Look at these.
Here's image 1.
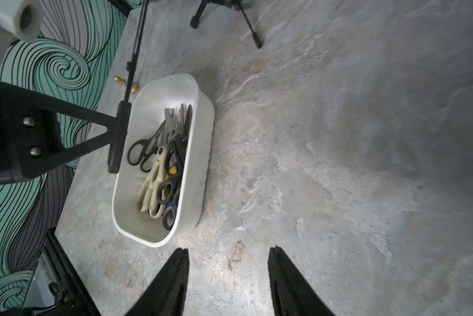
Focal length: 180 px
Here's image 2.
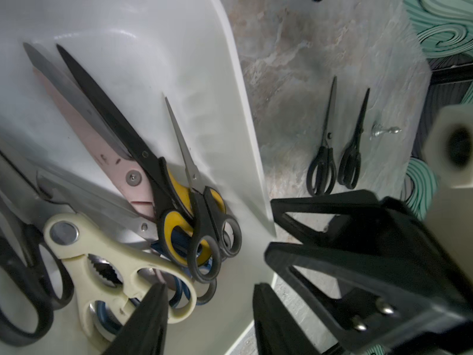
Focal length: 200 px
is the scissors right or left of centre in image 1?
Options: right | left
left

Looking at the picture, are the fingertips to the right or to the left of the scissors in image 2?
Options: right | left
left

